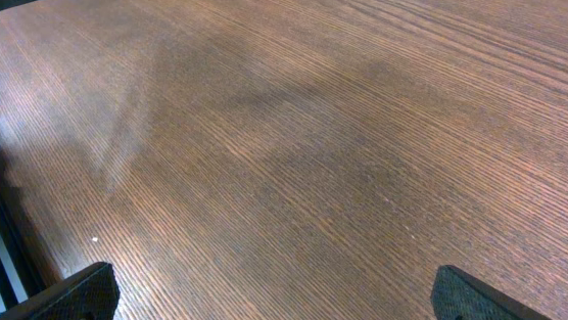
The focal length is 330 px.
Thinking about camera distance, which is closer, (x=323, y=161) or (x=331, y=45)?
(x=323, y=161)

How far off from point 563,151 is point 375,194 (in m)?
0.11

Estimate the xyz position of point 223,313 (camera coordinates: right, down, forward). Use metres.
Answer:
(-0.034, 0.087, 0.187)

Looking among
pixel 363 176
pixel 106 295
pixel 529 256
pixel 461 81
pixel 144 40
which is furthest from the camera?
pixel 144 40

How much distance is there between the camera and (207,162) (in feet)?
0.81

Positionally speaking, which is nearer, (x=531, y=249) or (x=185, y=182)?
(x=531, y=249)

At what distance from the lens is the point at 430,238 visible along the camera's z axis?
0.611ft

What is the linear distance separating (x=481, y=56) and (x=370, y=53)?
80mm

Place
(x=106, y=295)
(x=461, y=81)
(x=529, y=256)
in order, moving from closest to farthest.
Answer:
(x=106, y=295), (x=529, y=256), (x=461, y=81)

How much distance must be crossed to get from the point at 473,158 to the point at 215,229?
0.552 ft

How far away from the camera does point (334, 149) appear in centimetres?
22.9

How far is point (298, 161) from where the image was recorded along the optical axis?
0.23 m

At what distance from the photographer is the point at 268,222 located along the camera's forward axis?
211mm

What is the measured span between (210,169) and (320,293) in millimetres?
115

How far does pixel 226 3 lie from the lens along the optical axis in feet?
1.16

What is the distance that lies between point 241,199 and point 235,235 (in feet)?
0.08

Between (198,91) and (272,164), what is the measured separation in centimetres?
10.7

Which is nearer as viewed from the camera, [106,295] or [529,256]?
[106,295]

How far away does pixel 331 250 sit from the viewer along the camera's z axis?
193 millimetres

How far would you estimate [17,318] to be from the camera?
0.198 feet

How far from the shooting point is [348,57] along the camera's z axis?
27.3 cm

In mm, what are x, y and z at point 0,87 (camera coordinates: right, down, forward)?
(-317, -81, 358)

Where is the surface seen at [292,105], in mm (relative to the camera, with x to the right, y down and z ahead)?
(7, -42, 258)
